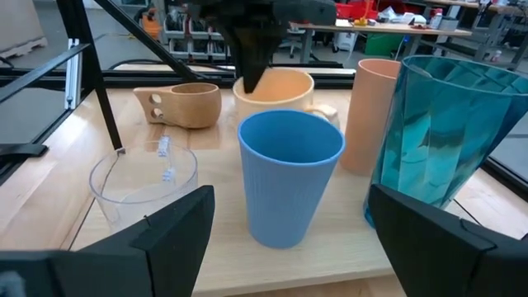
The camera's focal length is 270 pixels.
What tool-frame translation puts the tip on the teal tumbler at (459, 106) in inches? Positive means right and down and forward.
4.5, -0.9, 3.0

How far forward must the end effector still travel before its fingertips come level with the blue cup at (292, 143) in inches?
5.5

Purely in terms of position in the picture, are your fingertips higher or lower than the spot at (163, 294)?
higher

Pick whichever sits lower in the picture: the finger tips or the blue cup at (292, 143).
the finger tips

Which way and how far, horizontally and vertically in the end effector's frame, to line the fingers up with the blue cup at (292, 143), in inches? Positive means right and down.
0.5, 1.1

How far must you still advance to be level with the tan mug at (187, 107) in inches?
14.1

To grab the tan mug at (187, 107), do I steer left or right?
left

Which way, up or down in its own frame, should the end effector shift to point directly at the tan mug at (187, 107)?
down

